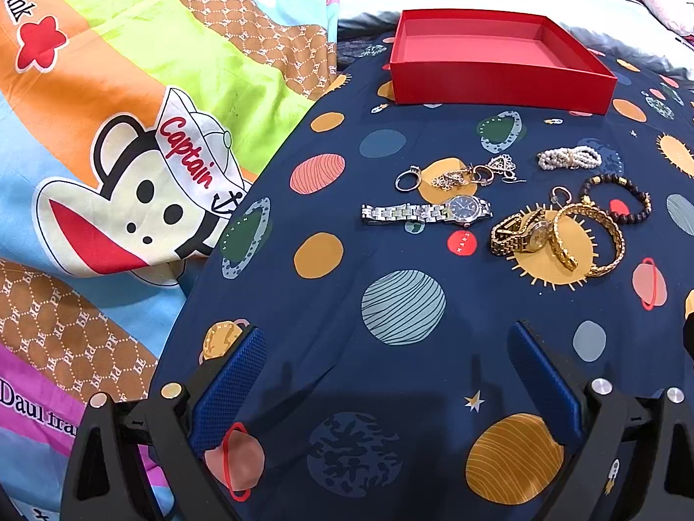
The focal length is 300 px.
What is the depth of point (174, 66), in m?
0.227
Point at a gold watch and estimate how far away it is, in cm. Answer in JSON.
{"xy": [525, 231], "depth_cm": 17.4}
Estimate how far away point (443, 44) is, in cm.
37.9
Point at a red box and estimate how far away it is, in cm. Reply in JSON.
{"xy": [478, 72], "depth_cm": 24.6}
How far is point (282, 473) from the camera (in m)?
0.122
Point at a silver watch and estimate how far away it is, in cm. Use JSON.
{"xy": [465, 208], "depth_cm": 19.9}
